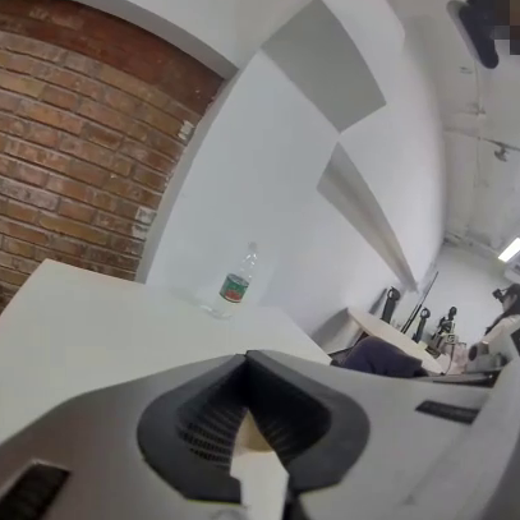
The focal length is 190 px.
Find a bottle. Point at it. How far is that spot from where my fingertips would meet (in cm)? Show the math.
Where the fingertips would meet: pixel (251, 348), depth ≈ 11.0 cm
Bottle: pixel (235, 285), depth ≈ 48.4 cm
Forward = object depth − fingertip depth = 48.4 − 11.0 = 37.4 cm
Right of the fingertips ≈ -1.3 cm
Down from the fingertips ≈ 1.1 cm
Straight-line distance = √(forward² + right² + down²) = √(37.4² + (-1.3)² + 1.1²) = 37.4 cm
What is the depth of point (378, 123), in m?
0.724
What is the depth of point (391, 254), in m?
1.833
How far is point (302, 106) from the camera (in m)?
0.478
